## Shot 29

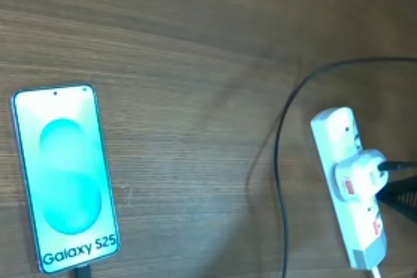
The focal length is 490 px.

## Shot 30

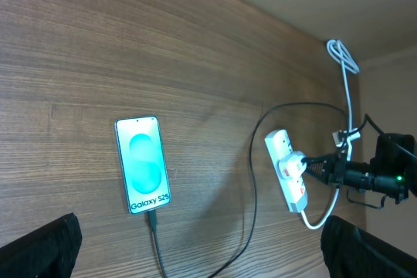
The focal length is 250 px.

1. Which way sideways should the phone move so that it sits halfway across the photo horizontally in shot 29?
right
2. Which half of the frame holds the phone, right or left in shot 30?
left
